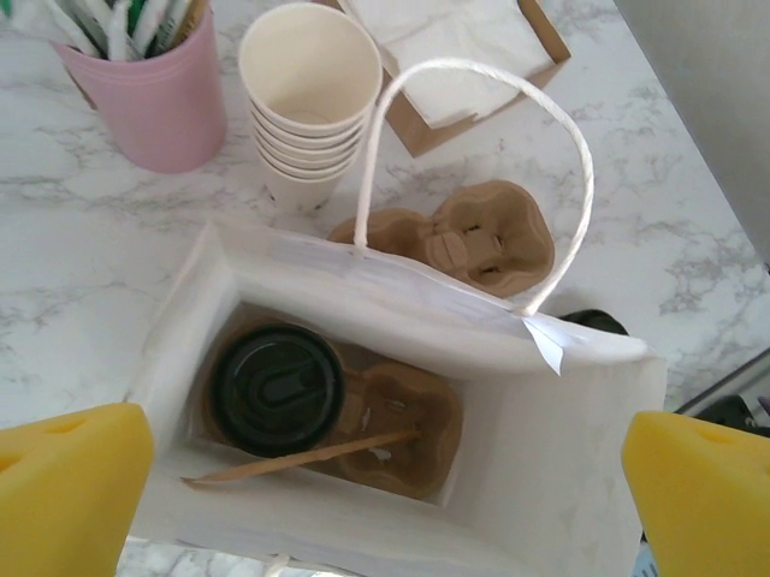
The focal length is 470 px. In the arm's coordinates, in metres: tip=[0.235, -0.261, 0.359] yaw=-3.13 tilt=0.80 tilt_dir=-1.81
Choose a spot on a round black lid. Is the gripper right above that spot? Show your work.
Round black lid: at (277, 391)
Spot straight below the gripper: (302, 415)
Error right in the picture: about -0.018 m
Error up in the picture: about 0.014 m
Picture right, in the arm's axes = (cos(yaw), sin(yaw)) = (cos(-3.13), sin(-3.13)) = (-1.000, -0.012)
Picture up, in the arm's axes = (-sin(yaw), cos(yaw)) = (0.012, -1.000)
Move = error right * picture right + error up * picture up = -0.018 * (-1.000, -0.012) + 0.014 * (0.012, -1.000) = (0.018, -0.014) m
New position = tip + move = (0.235, -0.261) + (0.018, -0.014) = (0.253, -0.275) m
Length of the move = sqrt(0.018^2 + (-0.014)^2) = 0.023 m
Lined up (within 0.02 m)? 0.023 >= 0.02, so no
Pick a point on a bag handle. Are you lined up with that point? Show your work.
Bag handle: at (493, 72)
Spot straight below the gripper: (302, 415)
Error right in the picture: about 0.054 m
Error up in the picture: about 0.134 m
Picture right, in the arm's axes = (cos(yaw), sin(yaw)) = (cos(-3.13), sin(-3.13)) = (-1.000, -0.012)
Picture up, in the arm's axes = (-sin(yaw), cos(yaw)) = (0.012, -1.000)
Move = error right * picture right + error up * picture up = 0.054 * (-1.000, -0.012) + 0.134 * (0.012, -1.000) = (-0.052, -0.135) m
New position = tip + move = (0.235, -0.261) + (-0.052, -0.135) = (0.183, -0.396) m
Length of the move = sqrt((-0.052)^2 + (-0.135)^2) = 0.145 m
Lined up (within 0.02 m)? 0.145 >= 0.02, so no
